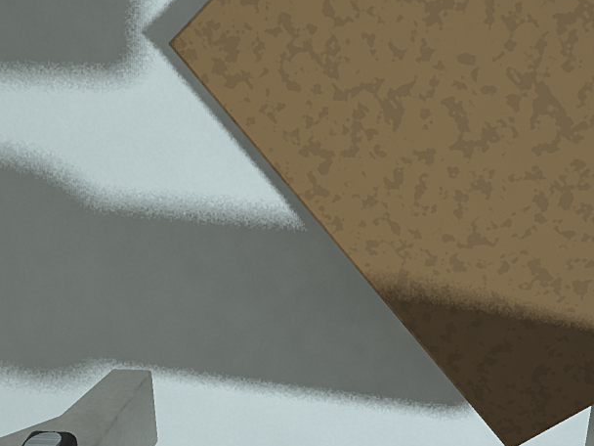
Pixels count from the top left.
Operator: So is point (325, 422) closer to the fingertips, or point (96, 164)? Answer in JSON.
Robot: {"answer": "point (325, 422)"}
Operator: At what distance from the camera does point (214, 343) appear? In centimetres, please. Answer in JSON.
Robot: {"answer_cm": 14.3}
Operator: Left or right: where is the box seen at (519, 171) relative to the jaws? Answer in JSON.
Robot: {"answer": "right"}
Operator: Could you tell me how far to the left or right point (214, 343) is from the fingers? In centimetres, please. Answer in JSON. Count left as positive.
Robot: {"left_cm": 4.0}
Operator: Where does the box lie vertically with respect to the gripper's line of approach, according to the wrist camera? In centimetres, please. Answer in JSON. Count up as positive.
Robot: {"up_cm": 4.7}
